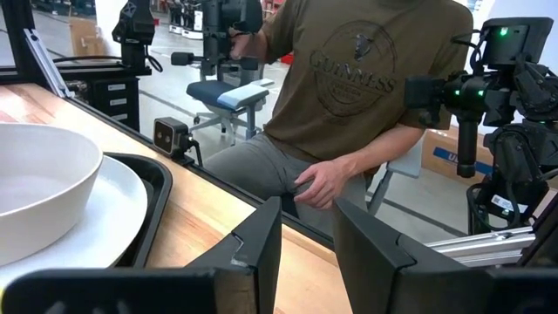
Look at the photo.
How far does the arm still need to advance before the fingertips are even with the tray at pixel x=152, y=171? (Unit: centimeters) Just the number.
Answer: 23.7
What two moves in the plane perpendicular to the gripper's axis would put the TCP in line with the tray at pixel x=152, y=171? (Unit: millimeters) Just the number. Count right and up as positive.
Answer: (-177, -82)
